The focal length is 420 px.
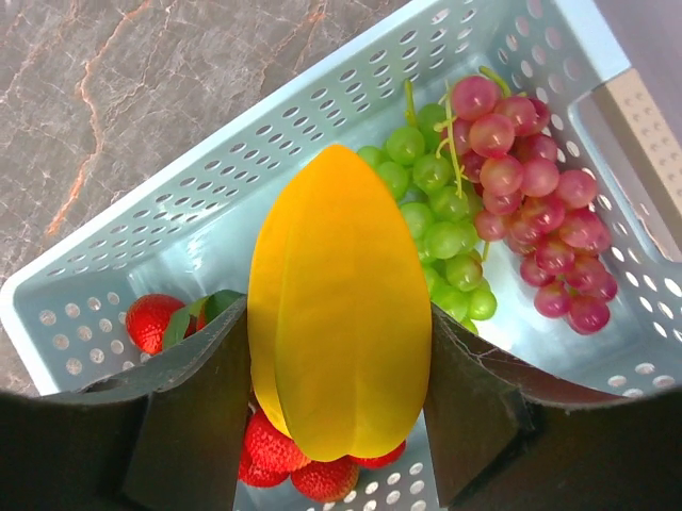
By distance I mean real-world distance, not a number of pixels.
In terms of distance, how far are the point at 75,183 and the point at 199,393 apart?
0.880ft

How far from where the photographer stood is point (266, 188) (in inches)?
10.26

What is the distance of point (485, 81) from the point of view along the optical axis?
17.9 cm

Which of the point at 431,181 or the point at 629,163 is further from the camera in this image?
the point at 431,181

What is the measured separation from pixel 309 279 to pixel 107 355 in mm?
187

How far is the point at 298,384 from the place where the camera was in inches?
4.44

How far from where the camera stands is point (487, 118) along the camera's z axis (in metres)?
0.179

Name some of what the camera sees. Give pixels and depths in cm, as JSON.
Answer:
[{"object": "large ridged yellow fruit", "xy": [341, 299], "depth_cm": 11.0}, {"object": "light-blue basket", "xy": [161, 213], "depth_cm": 21.8}]

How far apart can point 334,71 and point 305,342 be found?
0.379 ft

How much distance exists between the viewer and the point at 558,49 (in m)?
0.167

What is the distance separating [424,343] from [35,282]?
202 mm

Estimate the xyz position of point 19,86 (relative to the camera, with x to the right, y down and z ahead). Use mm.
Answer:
(-224, -119, 288)

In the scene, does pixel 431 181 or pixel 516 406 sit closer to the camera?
pixel 516 406

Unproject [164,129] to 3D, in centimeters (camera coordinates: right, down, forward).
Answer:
(-11.6, -8.4, 27.2)

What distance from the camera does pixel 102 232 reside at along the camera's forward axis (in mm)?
197

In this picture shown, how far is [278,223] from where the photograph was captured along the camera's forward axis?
117 mm

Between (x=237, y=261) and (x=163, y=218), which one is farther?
(x=237, y=261)

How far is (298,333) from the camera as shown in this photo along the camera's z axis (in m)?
0.111
